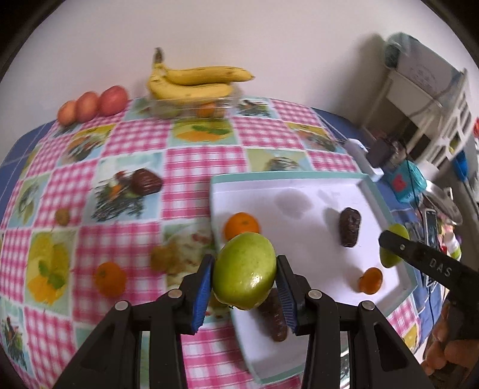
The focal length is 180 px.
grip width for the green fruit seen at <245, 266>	35 millimeters.
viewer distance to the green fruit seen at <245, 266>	93 millimeters.
